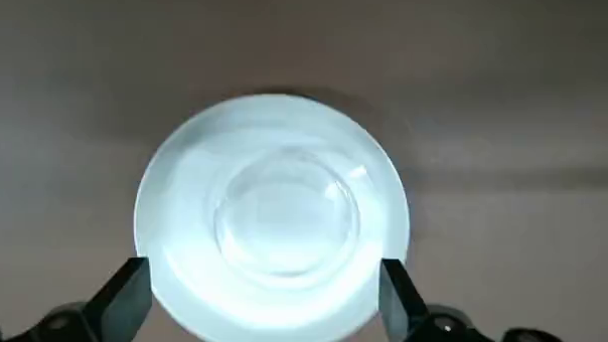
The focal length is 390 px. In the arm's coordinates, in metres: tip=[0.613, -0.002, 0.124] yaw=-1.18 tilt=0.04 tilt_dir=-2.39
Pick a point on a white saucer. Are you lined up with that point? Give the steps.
White saucer: at (271, 212)
Spot straight below the gripper: (276, 182)
Offset right in the image ≈ -0.004 m
Offset up in the image ≈ -0.022 m
Image right, in the arm's axes = (cos(yaw), sin(yaw)) = (cos(-1.18), sin(-1.18)) = (0.381, -0.925)
Image up, in the arm's axes = (-sin(yaw), cos(yaw)) = (0.925, 0.381)
Move = offset right × image right + offset up × image up = -0.004 × (0.381, -0.925) + (-0.022) × (0.925, 0.381) = (-0.022, -0.005) m
New position = tip + move = (0.613, -0.002) + (-0.022, -0.005) = (0.591, -0.007) m
Length of the move = √((-0.022)² + (-0.005)²) = 0.023 m
Lined up (within 0.02 m)? 0.023 ≥ 0.02, so no
